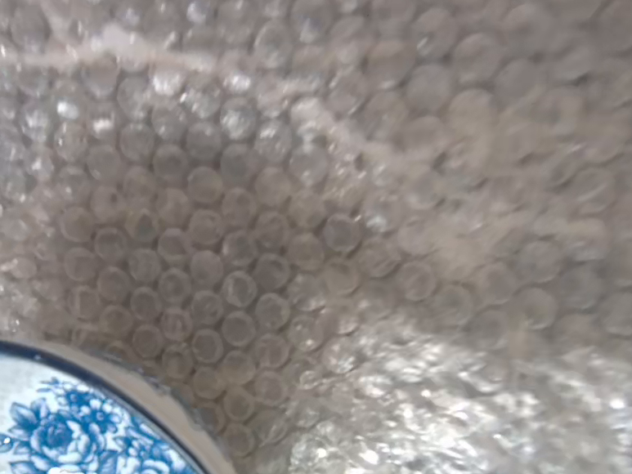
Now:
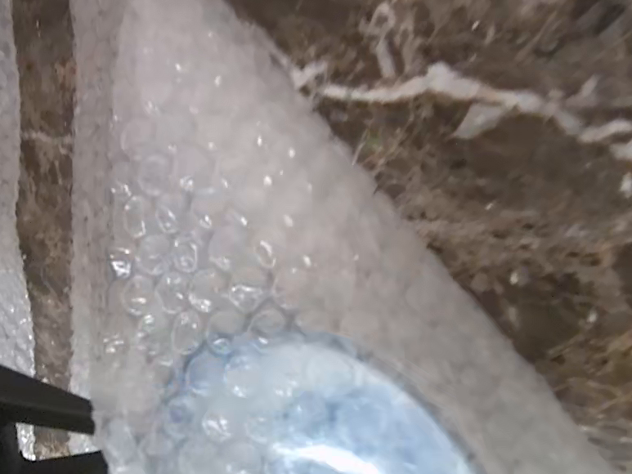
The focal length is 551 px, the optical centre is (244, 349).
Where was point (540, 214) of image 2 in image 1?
[238, 181]
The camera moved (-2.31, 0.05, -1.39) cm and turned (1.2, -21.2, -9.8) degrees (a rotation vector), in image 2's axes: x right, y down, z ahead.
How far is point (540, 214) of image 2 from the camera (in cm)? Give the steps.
Match in image 1: (238, 181)
Lens distortion: small, but non-square pixels can throw off triangulation
Estimated depth ≈ 15.3 cm
